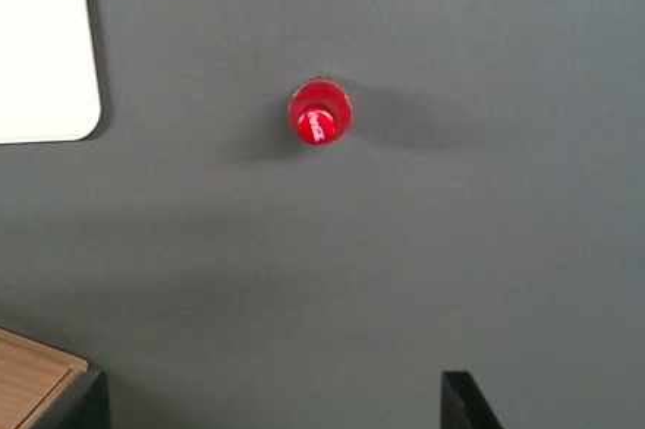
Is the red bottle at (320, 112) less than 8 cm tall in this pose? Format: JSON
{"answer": false}
